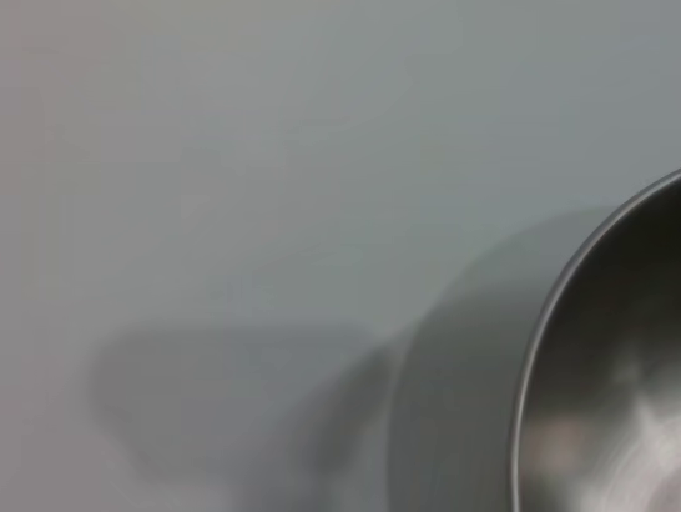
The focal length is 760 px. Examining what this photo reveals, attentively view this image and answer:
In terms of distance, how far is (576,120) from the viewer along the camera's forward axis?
34.9 centimetres

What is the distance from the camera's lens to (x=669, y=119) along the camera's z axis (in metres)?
0.347

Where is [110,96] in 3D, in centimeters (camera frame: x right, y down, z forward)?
(-10.6, -7.4, 35.3)

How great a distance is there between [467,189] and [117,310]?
0.513ft

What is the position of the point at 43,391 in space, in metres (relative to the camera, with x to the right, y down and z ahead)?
(-0.114, 0.052, 0.292)

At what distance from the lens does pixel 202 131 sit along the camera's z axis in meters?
0.348

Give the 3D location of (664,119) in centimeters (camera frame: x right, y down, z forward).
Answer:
(14.6, -6.2, 34.8)

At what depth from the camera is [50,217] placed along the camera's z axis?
12.74 inches

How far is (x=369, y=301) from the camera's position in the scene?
12.16 inches

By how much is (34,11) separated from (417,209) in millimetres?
212

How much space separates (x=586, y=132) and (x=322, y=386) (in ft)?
0.547

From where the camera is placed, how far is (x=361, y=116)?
35.2 centimetres

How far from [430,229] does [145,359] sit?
0.129 meters

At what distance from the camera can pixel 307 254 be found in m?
0.320

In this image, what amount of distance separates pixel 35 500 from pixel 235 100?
0.625 feet

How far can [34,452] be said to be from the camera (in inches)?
11.10

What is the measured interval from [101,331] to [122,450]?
1.92 inches

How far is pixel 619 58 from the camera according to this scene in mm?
365
